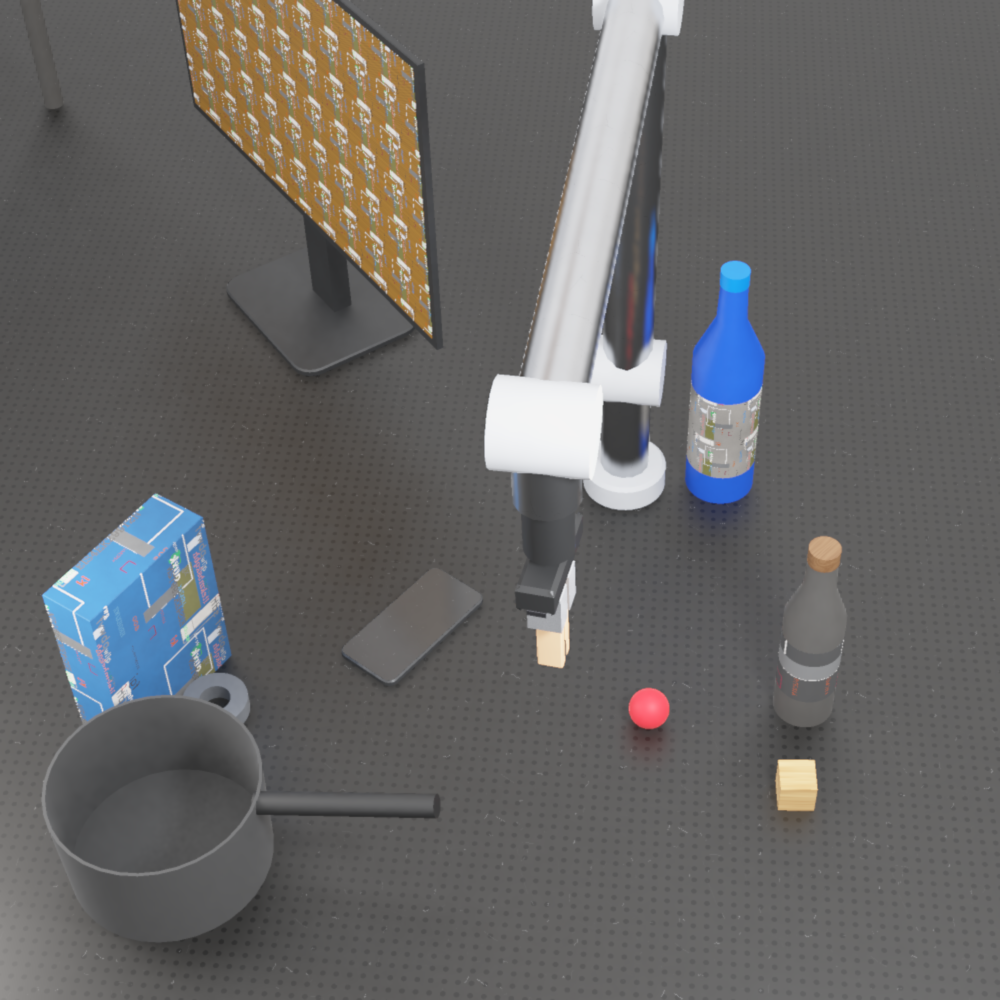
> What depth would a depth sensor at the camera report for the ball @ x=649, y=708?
1.81 m
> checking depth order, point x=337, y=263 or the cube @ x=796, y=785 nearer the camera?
the cube @ x=796, y=785
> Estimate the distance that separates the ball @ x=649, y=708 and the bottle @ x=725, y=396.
0.35 m
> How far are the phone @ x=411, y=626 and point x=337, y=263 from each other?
0.54 m
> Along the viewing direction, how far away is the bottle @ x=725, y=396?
1.93 m
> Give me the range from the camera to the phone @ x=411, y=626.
1.93 m
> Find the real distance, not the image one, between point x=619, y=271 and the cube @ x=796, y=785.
0.53 m
